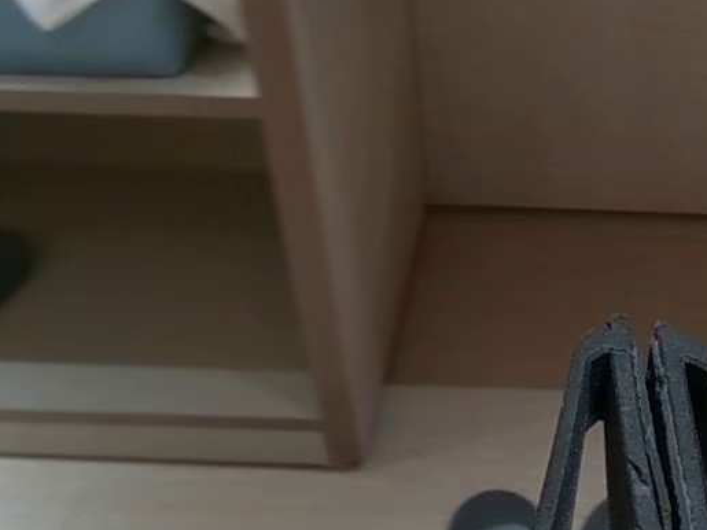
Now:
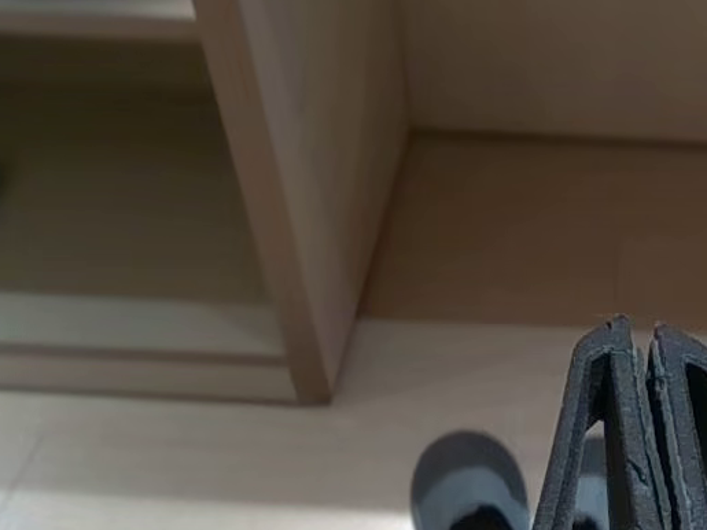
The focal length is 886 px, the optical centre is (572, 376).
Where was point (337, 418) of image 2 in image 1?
[369, 480]
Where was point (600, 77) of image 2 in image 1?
[610, 154]
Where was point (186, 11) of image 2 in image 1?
[246, 90]
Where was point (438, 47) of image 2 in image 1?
[456, 128]
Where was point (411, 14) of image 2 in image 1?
[431, 97]
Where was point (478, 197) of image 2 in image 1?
[496, 268]
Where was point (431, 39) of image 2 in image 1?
[450, 120]
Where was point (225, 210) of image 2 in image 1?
[256, 282]
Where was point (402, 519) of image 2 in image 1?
out of view
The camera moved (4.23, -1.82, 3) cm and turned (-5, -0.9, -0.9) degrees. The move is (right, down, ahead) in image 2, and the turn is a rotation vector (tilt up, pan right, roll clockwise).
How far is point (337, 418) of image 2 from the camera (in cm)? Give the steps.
Match in image 1: (369, 480)
Lens distortion: small
Corrected for the turn = (369, 480) rotated by (5, 0.9, 0.9) degrees = (384, 399)
Parallax in x = 384 − 337 = 47 px
Pixels from centre = 384 − 572 = -188 px
Depth = (focal length × move right − pixels from centre × move ahead) ÷ parallax = (886 × 4.23 − (-188) × 3) ÷ 47 = (3747.78 − (-564)) ÷ 47 = 4311.78 ÷ 47 = 91.7 cm
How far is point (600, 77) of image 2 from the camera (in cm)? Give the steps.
Match in image 1: (610, 154)
Lens distortion: small
Corrected for the turn = (610, 154) rotated by (5, 0.9, 0.9) degrees = (629, 70)
Parallax in x = 629 − 600 = 29 px
Pixels from centre = 629 − 572 = 57 px
Depth = (focal length × move right − pixels from centre × move ahead) ÷ parallax = (886 × 4.23 − 57 × 3) ÷ 29 = (3747.78 − 171) ÷ 29 = 3576.78 ÷ 29 = 123.3 cm
